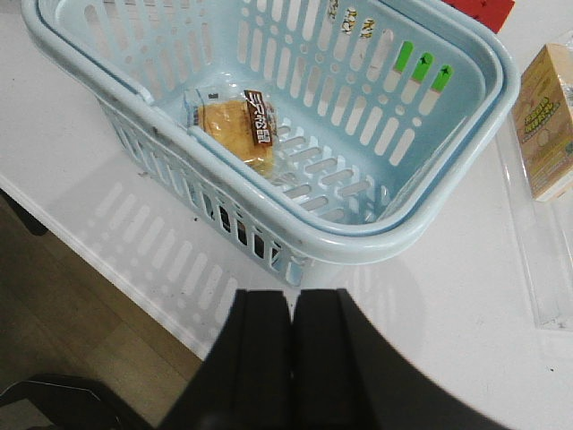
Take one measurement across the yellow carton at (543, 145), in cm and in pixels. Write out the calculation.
Physical size ≈ 17.0 cm
Edge pixels: (543, 48), (543, 201)
Size in the image = 201 - 48 = 153 px
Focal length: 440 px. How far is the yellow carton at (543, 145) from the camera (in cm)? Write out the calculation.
Distance = focal length * physical size / size in the image = 440 * 17.0 / 153 = 48.9 cm
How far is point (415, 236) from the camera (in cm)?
24.7
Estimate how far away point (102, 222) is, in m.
0.43
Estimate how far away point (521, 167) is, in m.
0.51
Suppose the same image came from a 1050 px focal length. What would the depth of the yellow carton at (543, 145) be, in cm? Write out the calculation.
Distance = focal length * physical size / size in the image = 1050 * 17.0 / 153 = 116.7 cm
